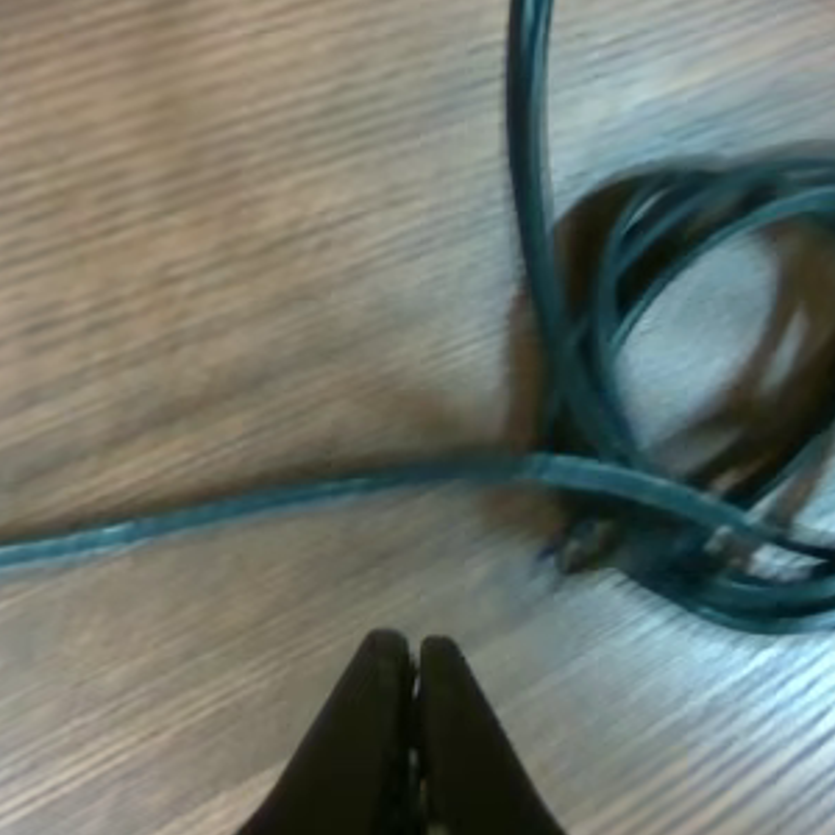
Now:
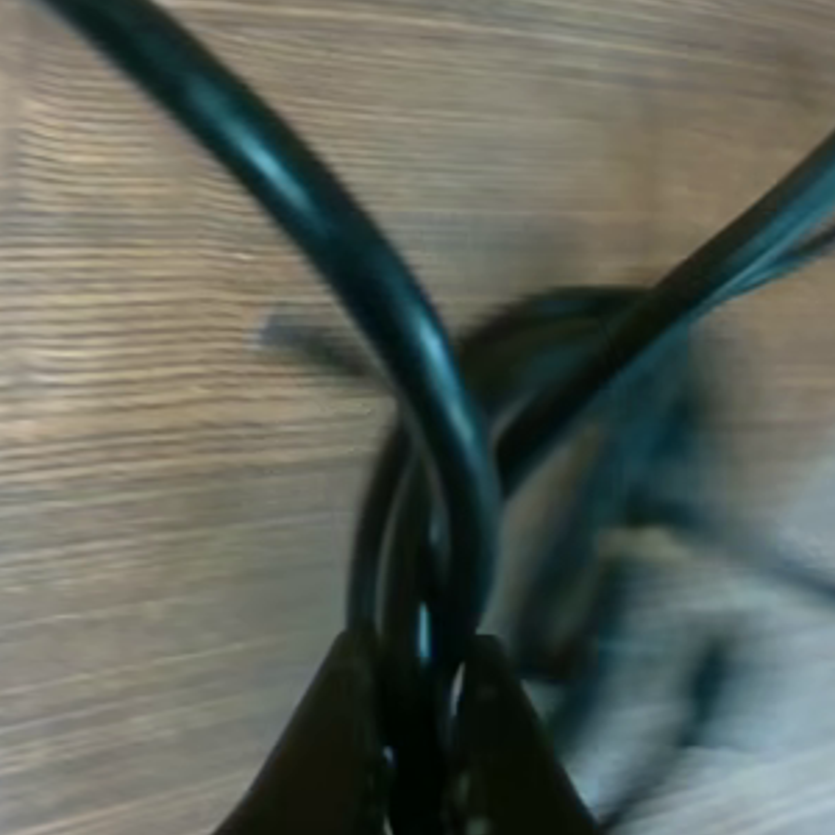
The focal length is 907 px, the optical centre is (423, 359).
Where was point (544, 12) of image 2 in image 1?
out of view
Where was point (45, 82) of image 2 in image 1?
out of view
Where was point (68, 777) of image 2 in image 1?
out of view
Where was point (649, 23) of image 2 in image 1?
out of view
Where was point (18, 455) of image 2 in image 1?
out of view
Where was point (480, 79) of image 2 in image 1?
out of view
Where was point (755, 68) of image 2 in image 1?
out of view
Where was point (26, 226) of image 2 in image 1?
out of view
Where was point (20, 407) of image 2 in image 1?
out of view
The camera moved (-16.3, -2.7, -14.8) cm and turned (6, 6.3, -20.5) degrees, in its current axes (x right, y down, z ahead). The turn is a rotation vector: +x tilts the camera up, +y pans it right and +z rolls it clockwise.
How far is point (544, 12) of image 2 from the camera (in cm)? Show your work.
Same point in image 1: out of view, so can't triangulate
Depth by eye ≈ 24.4 cm
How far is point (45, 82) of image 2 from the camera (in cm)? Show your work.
Same point in image 1: out of view, so can't triangulate
Depth by eye ≈ 19.1 cm
